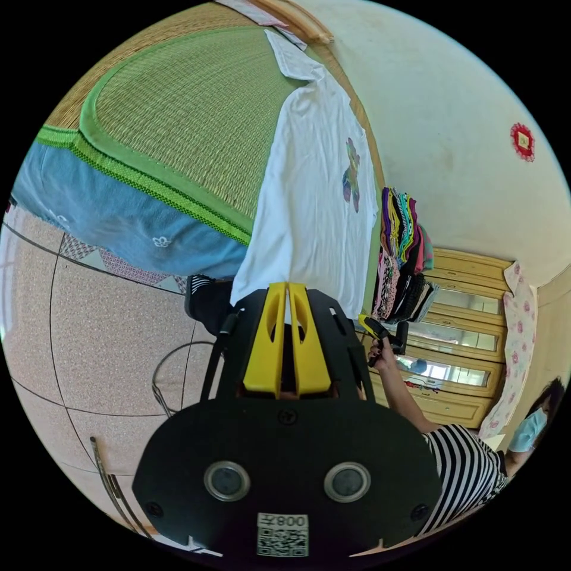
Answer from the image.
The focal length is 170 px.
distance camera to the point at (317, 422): 4.5 cm.
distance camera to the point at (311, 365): 7.0 cm.
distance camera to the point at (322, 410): 4.8 cm.
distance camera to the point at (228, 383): 6.1 cm.
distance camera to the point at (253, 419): 4.5 cm.
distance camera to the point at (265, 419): 4.6 cm.
